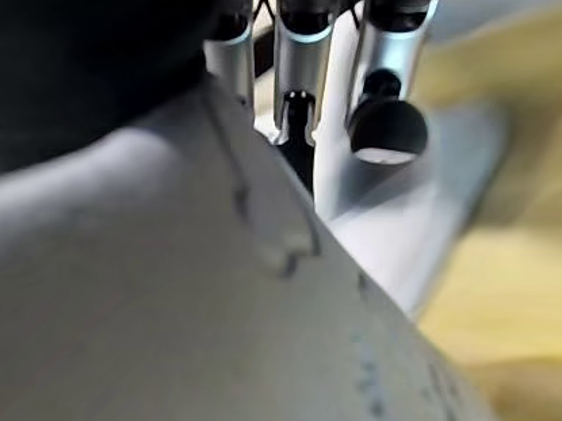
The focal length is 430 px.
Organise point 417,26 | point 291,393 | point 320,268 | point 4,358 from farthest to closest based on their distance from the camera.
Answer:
point 417,26 → point 320,268 → point 291,393 → point 4,358

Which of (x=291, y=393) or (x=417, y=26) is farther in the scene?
(x=417, y=26)

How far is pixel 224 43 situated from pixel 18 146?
73 mm

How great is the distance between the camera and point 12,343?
3.9 centimetres

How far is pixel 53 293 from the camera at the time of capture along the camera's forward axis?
44mm

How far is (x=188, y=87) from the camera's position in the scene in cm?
6.7

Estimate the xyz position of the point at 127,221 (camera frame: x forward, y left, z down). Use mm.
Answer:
(53, 20, 1)

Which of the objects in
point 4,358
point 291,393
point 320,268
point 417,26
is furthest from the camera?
point 417,26

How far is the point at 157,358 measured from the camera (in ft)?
0.145

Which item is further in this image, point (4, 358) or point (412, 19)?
point (412, 19)

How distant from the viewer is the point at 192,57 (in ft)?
0.207

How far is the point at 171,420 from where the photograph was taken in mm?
47

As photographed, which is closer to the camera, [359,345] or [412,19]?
[359,345]

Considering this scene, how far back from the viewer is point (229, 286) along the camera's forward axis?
61 millimetres

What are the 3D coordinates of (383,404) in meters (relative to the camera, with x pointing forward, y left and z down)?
(0.063, -0.014, 0.027)

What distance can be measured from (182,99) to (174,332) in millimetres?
39

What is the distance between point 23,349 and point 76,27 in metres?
0.035

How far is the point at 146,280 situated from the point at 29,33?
0.031 metres

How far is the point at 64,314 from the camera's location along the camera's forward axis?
43 mm

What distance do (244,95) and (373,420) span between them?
0.104 metres

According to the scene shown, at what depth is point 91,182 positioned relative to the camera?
0.054 m

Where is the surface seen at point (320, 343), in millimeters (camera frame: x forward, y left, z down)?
(66, -6, 20)

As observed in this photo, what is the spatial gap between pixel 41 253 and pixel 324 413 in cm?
4.1
